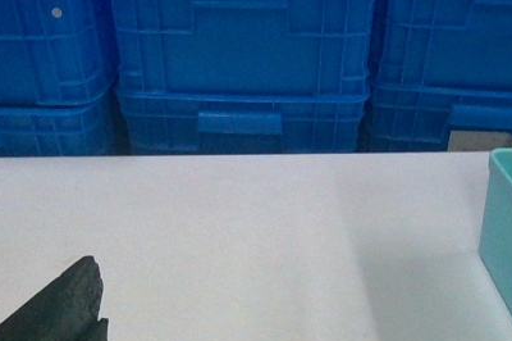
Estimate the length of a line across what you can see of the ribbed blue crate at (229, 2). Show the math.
Real size: about 28.8 cm
Opposite edges: (112, 0), (372, 6)
Size in the image = sqrt((372 - 112)^2 + (6 - 0)^2) = 260 px
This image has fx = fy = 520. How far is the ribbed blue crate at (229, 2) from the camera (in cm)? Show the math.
Distance from the camera = focal length * real size / size in the image = 520 * 28.8 / 260 = 57.6 cm
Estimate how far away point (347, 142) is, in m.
0.665
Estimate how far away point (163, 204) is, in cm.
53.1
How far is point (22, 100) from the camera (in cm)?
59.0
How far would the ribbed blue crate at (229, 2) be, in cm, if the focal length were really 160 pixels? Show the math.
Distance from the camera = focal length * real size / size in the image = 160 * 28.8 / 260 = 17.7 cm
